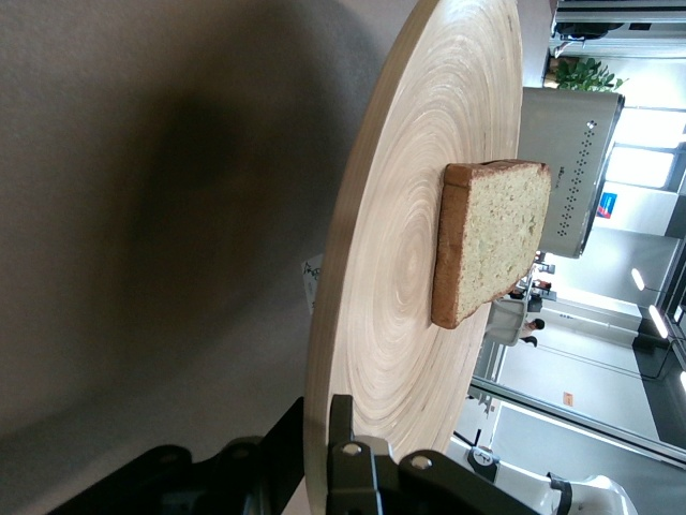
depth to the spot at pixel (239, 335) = 21.0 cm
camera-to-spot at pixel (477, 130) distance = 25.0 cm
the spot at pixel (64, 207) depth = 12.1 cm
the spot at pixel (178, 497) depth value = 10.1 cm
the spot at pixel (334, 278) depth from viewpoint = 12.0 cm
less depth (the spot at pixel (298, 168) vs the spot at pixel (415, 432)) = the spot at pixel (298, 168)
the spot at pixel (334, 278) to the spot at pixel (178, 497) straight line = 6.8 cm
